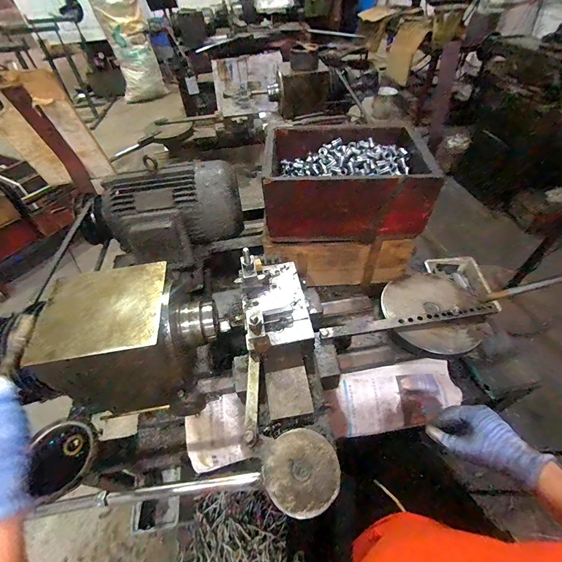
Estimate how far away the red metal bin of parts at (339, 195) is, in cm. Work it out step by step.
Endpoints: (261, 183), (444, 181)
True span ≈ 42.3 cm
Span in pixels = √((444 - 261)² + (183 - 181)²) = 183 px
Focal length ≈ 300 px
Depth = focal length × true span / span in pixels = 300 × 42.3 / 183 = 69.3 cm
